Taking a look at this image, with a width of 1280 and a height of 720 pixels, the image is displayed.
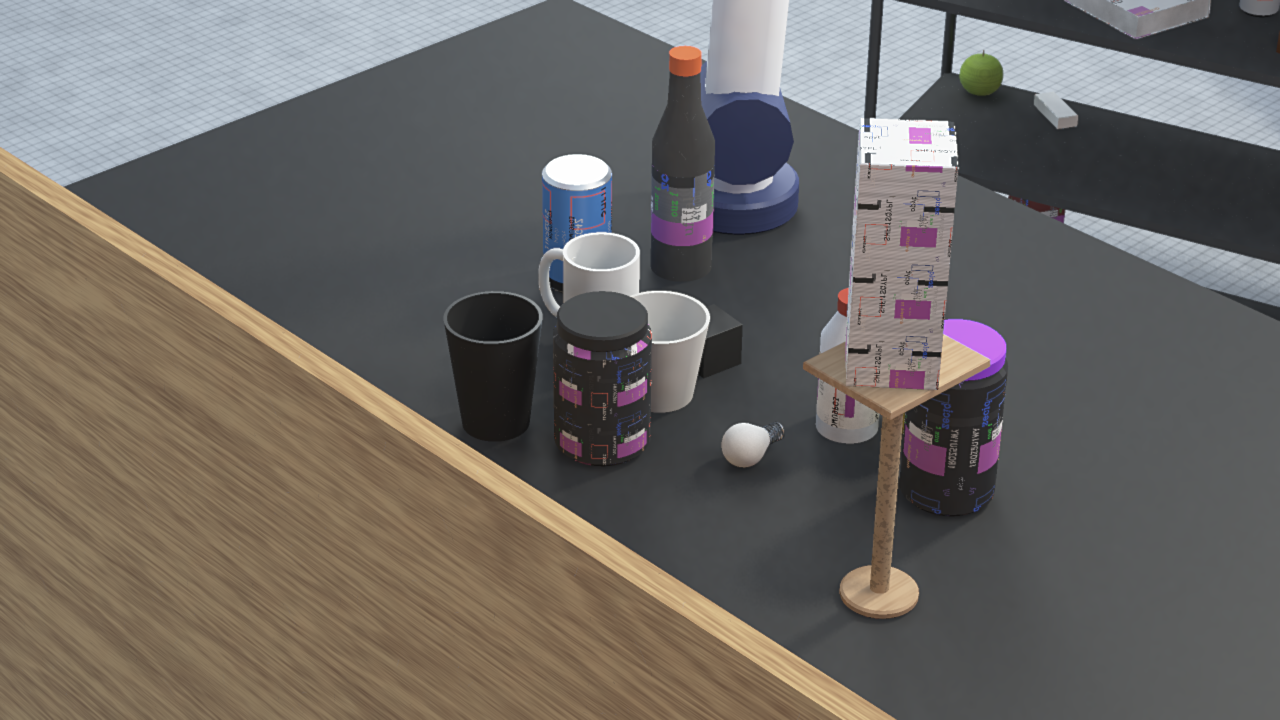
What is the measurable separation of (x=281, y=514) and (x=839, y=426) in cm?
67.2

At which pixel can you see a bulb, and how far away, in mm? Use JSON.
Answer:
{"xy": [749, 442], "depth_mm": 2105}

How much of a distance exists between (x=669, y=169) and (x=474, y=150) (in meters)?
0.354

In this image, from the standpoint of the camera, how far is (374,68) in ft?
9.104

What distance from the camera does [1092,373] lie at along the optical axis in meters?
2.259

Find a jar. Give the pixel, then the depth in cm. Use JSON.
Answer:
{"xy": [957, 433], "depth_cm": 201.8}

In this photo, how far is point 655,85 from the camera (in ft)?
9.007

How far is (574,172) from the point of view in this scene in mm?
2319

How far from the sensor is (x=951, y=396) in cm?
200.0

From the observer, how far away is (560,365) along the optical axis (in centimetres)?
208.7

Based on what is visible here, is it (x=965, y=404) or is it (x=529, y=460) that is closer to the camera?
(x=965, y=404)

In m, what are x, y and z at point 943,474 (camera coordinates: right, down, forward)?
(0.252, 0.095, 2.042)

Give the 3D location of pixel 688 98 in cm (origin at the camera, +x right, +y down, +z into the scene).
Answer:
(4.5, -24.5, 229.8)

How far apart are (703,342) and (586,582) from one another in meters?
0.809

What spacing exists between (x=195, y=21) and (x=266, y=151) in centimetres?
205.6

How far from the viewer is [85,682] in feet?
6.502

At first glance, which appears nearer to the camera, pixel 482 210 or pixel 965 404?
pixel 965 404

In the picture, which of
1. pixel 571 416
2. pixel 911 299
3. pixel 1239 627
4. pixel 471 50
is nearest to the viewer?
pixel 911 299

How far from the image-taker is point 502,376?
2112mm
